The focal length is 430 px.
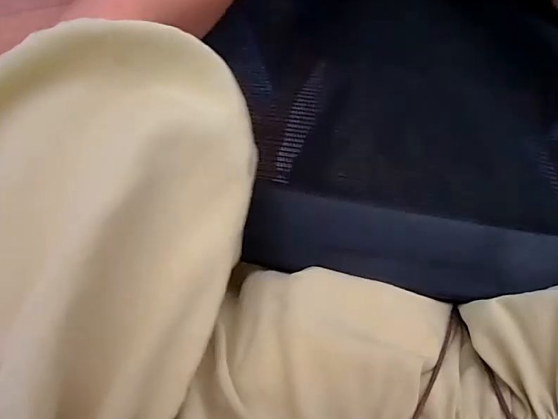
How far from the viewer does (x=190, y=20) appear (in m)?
0.247

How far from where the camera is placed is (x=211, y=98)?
0.523ft

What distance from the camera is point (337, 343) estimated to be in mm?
143

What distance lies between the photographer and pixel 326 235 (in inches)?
7.42

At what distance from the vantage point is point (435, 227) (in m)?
0.179

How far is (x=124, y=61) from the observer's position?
145 mm
